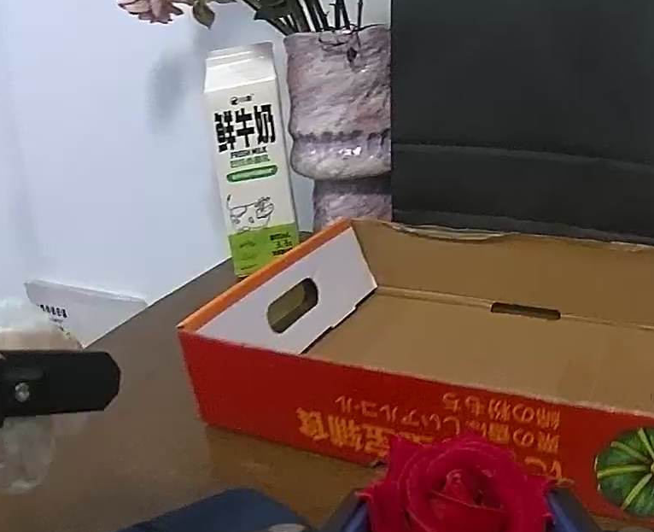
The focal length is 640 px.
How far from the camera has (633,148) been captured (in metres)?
0.458

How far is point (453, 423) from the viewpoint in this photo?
303 millimetres

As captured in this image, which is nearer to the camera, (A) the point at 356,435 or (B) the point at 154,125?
(A) the point at 356,435

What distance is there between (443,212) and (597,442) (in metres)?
0.341

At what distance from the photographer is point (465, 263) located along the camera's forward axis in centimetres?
51.8

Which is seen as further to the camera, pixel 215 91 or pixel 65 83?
pixel 65 83

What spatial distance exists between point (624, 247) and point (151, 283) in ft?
2.612

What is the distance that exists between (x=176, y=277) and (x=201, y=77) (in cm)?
32.8

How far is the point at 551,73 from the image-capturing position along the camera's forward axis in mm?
481

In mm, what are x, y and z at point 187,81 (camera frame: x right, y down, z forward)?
(-201, -257, 848)

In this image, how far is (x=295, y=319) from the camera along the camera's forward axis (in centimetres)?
48.5

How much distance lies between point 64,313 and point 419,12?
985mm

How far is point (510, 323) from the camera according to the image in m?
0.488

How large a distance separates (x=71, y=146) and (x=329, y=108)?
2.121 feet

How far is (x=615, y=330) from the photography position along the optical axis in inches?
17.93

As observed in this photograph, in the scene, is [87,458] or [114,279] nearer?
[87,458]

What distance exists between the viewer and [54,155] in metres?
1.081

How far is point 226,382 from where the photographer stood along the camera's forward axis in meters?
0.380

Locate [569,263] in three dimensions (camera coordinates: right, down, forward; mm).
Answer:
(186, -4, 468)

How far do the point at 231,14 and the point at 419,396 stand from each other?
24.86 inches

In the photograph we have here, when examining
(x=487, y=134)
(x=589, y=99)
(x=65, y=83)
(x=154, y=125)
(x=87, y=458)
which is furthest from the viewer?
(x=65, y=83)

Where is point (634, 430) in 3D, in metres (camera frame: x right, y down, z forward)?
(0.136, 0.072, 0.251)

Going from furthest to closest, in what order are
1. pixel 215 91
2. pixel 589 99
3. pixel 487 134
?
1. pixel 215 91
2. pixel 487 134
3. pixel 589 99
